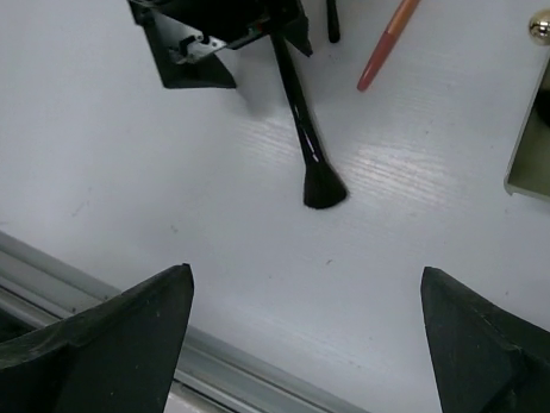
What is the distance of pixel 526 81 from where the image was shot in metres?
0.34

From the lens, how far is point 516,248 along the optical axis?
13.28 inches

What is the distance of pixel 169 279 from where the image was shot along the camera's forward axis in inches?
5.23

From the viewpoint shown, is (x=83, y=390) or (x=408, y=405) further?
(x=408, y=405)

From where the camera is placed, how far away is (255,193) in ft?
1.43

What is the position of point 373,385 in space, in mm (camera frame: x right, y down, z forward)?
(83, 151, 384)

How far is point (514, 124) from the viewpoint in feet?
1.12

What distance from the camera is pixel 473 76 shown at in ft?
1.16

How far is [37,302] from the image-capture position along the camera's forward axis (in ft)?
1.84

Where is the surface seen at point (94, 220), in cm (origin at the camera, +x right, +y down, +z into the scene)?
(-19.2, 1.6, 52.2)

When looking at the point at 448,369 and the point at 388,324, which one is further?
the point at 388,324

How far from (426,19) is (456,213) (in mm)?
160

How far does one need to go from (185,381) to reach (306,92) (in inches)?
12.04

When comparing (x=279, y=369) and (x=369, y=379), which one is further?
(x=279, y=369)

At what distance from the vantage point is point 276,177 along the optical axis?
0.43m

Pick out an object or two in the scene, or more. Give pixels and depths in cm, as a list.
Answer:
- gold knob [545, 25]: 28.0 cm
- metal rail [287, 395]: 42.3 cm

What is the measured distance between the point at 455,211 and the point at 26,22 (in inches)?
20.75

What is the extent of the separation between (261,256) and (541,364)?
368 millimetres
